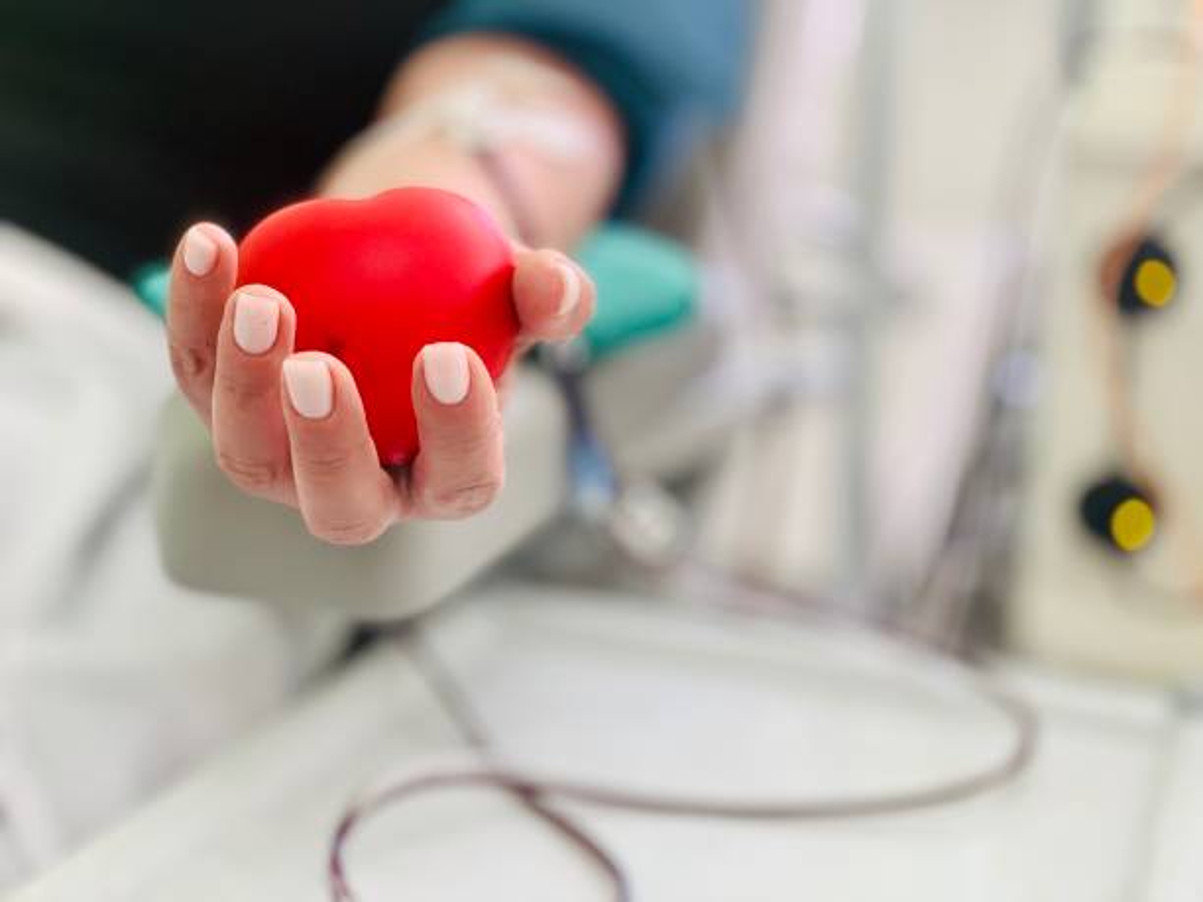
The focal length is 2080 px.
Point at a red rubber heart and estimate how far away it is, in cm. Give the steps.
Position in the image: (388, 291)
Edges: (252, 230), (512, 344)
Size in the image = √((512 - 252)² + (344 - 230)²) = 284 px
Real size ≈ 7.0 cm
Distance = focal length × real size / size in the image = 2080 × 7.0 / 284 = 51.3 cm
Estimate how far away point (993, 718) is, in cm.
72.7
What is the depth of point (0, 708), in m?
0.61
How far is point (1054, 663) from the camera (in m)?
0.76
